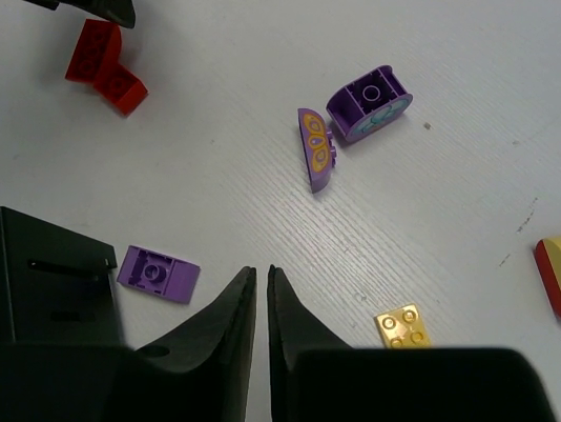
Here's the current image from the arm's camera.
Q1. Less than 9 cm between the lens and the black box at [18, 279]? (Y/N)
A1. N

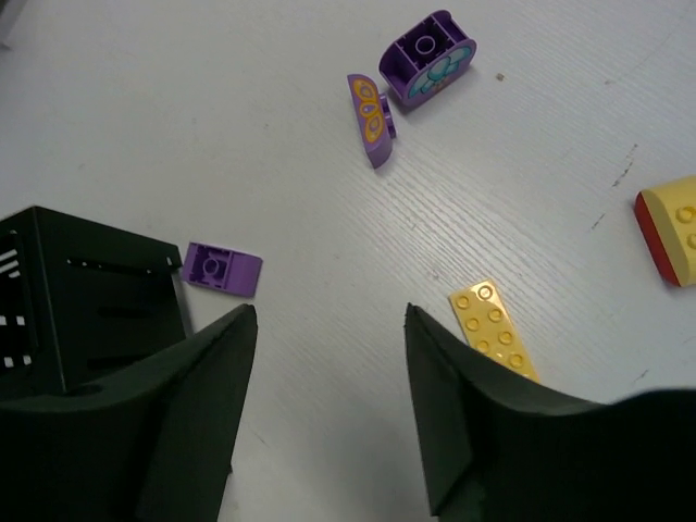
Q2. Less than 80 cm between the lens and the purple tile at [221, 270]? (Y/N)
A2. Y

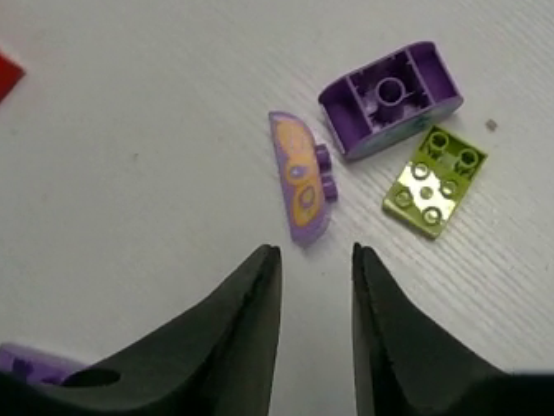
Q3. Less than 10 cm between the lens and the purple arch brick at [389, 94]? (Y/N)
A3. N

